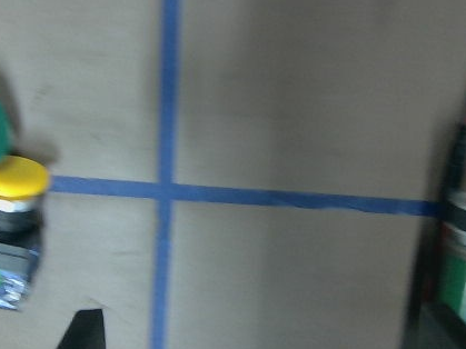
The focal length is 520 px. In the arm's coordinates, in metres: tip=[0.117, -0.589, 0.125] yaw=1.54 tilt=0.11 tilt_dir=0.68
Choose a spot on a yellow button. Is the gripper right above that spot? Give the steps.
Yellow button: at (18, 178)
Where the gripper would land: (224, 189)
Gap right in the picture ≈ -0.110 m
Gap up in the picture ≈ 0.013 m
Picture right, in the arm's axes = (cos(yaw), sin(yaw)) = (cos(1.54), sin(1.54)) = (0.031, 1.000)
Picture up, in the arm's axes = (-sin(yaw), cos(yaw)) = (-1.000, 0.031)
Move = gap right × picture right + gap up × picture up = -0.110 × (0.031, 1.000) + 0.013 × (-1.000, 0.031) = (-0.016, -0.110) m
Goal = tip + move = (0.117, -0.589) + (-0.016, -0.110) = (0.101, -0.699) m
Length of the move = √((-0.016)² + (-0.110)²) = 0.111 m
Lined up (within 0.02 m)? 0.111 ≥ 0.02, so no
